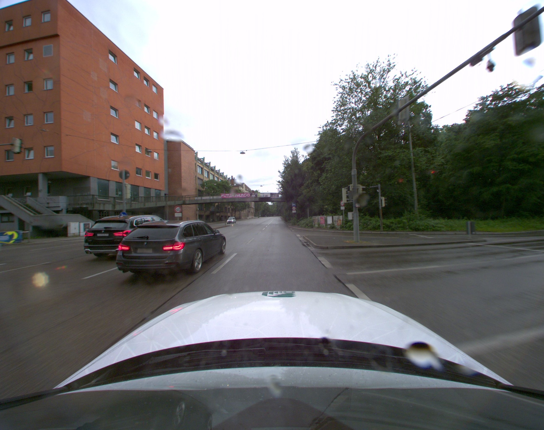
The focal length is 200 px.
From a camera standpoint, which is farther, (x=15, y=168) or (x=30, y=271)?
(x=15, y=168)

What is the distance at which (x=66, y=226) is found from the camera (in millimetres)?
21305

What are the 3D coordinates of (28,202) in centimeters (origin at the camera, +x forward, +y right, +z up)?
(2469, -3006, 137)

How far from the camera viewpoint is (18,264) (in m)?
7.07

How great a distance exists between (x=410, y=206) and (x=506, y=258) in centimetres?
2104

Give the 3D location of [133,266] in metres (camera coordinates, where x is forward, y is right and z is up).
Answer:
(4.21, -2.94, -1.07)

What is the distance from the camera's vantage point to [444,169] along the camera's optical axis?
32.8m

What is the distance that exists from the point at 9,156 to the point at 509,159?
2327 inches

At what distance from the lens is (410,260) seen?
7128 mm

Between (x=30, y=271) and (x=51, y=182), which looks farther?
(x=51, y=182)

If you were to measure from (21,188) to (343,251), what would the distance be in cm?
4284

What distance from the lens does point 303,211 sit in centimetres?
3054

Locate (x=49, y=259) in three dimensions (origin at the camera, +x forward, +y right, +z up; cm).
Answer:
(784, -872, -173)

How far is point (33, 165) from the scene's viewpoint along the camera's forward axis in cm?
2400

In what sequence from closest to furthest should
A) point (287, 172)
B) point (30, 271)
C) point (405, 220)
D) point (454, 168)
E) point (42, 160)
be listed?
point (30, 271) < point (405, 220) < point (42, 160) < point (454, 168) < point (287, 172)

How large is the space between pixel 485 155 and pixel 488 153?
0.40 metres

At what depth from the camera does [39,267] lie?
6.55 meters

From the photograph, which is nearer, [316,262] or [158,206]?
[316,262]

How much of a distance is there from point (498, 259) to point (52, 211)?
123 feet

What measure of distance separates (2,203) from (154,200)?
14882mm

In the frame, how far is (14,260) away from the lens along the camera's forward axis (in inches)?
308

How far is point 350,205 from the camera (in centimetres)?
2619

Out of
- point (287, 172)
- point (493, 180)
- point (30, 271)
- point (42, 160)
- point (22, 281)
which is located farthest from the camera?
point (287, 172)
